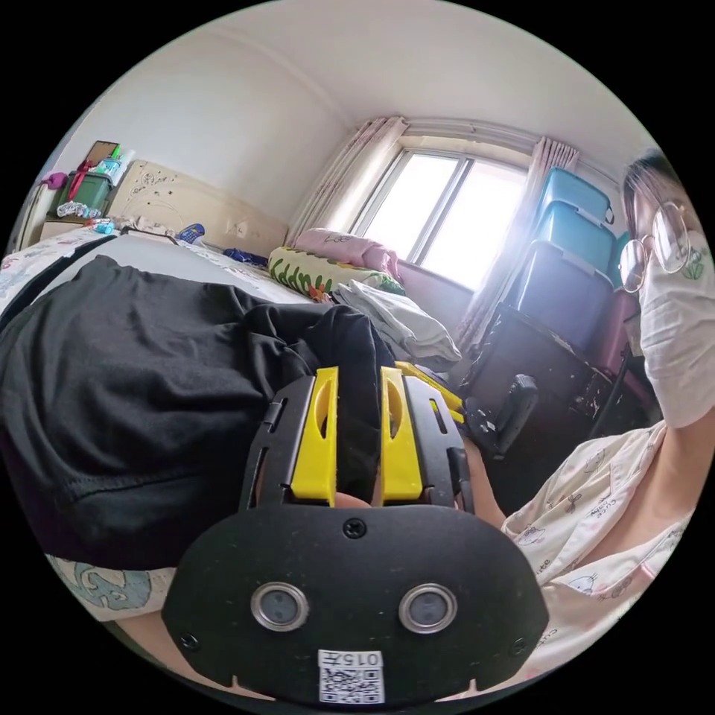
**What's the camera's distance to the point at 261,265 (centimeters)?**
Around 350.9 cm.

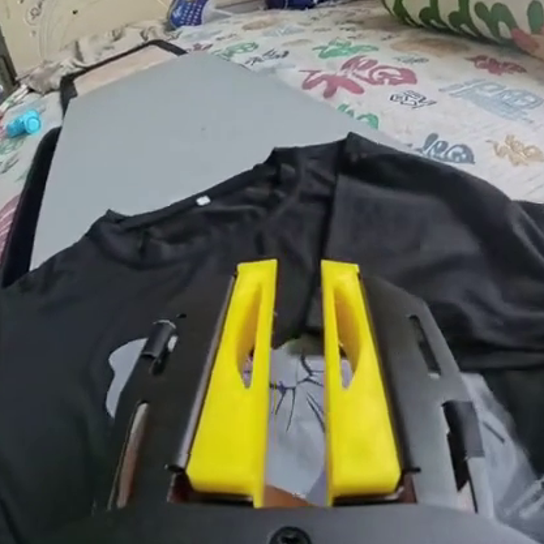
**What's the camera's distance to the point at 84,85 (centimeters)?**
Around 213.9 cm.

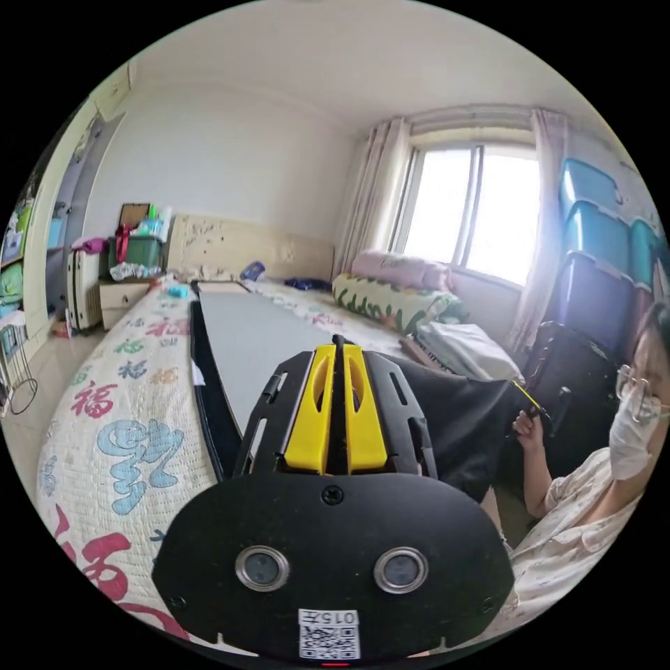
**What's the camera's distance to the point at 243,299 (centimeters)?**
Around 214.9 cm.

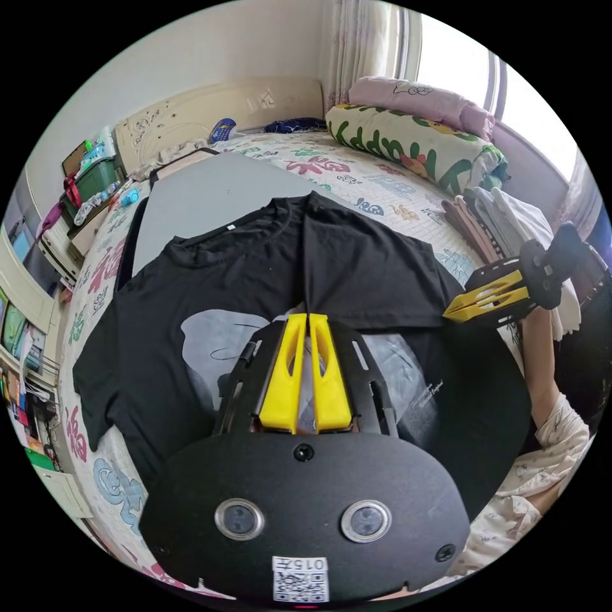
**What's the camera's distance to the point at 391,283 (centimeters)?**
Around 45.7 cm.

